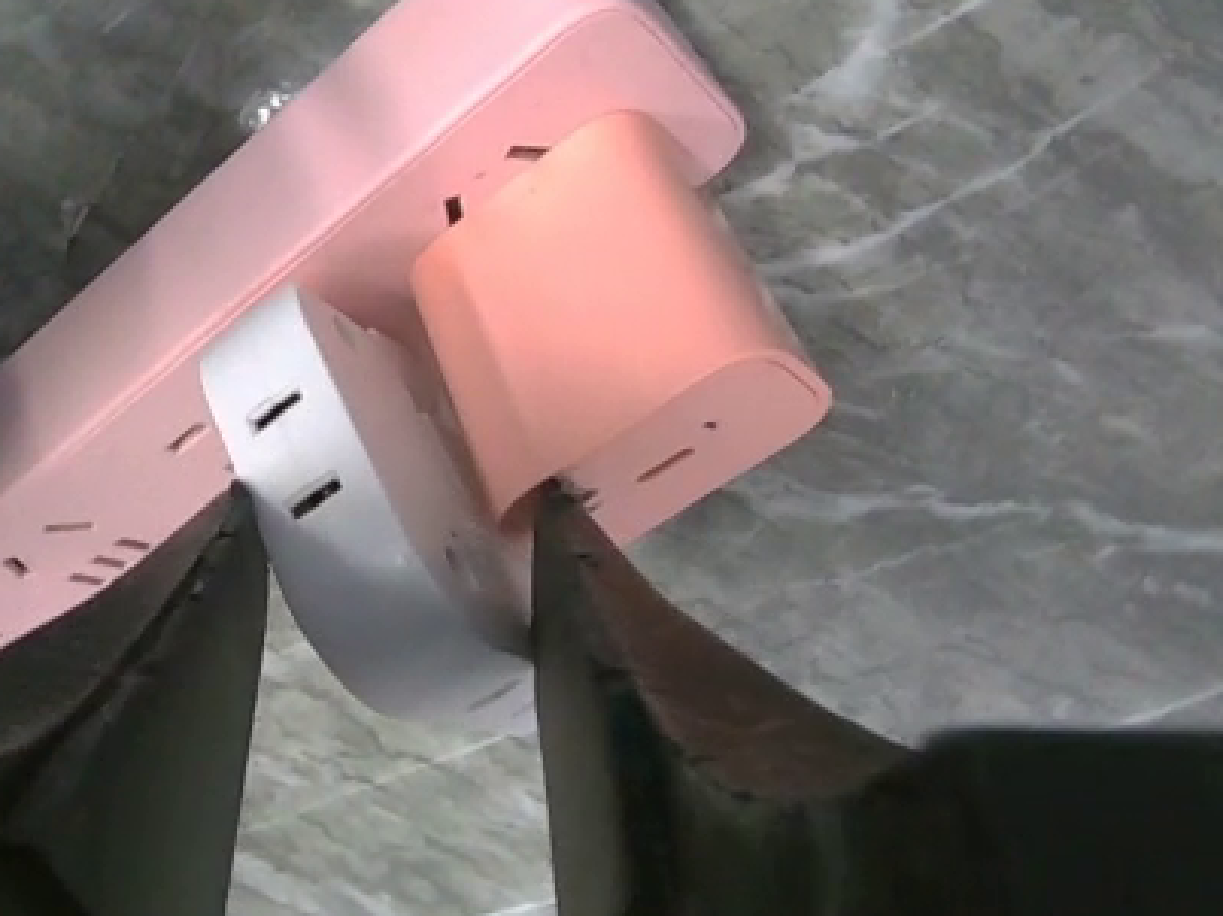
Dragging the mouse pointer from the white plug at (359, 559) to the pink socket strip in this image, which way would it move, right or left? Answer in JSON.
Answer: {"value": "left"}
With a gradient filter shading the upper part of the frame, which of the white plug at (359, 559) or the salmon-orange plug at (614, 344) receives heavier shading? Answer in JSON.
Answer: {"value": "the salmon-orange plug"}
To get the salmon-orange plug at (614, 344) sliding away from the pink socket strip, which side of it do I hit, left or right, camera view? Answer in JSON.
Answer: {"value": "left"}
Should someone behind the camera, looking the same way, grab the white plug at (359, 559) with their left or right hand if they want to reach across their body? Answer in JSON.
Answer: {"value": "right"}
